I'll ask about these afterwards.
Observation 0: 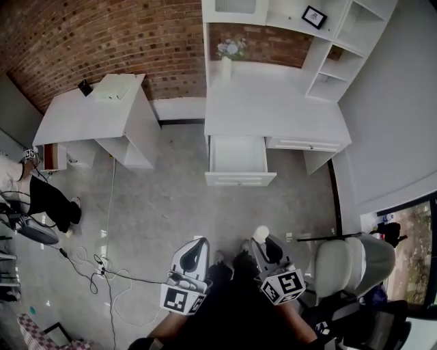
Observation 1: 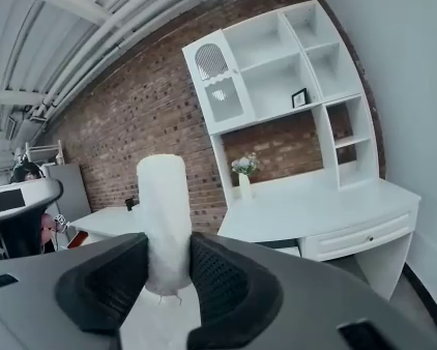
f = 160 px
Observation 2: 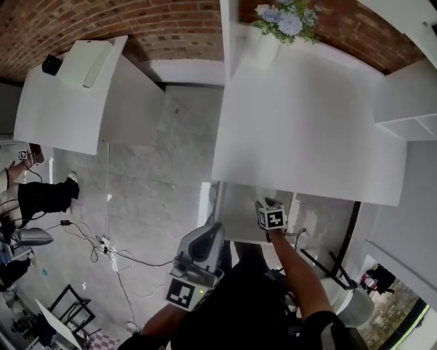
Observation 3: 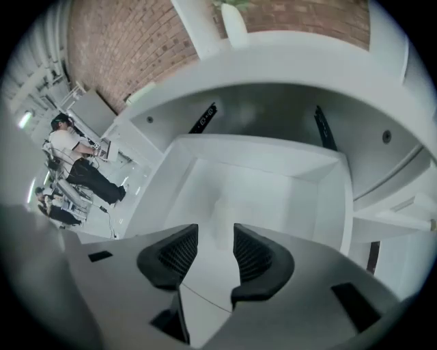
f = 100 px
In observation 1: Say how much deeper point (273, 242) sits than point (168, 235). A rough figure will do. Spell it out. Six hundred ninety-eight millimetres
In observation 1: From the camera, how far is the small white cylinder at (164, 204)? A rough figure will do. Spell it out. Ninety-nine millimetres
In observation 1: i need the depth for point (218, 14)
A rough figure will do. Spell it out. Nine hundred ninety-five millimetres
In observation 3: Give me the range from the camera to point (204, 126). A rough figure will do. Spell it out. Three hundred twenty-four millimetres
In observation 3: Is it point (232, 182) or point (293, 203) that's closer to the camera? Point (293, 203)
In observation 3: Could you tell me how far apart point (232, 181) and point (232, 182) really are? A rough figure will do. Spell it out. Three millimetres
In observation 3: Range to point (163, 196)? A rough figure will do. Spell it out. Two hundred eighteen millimetres
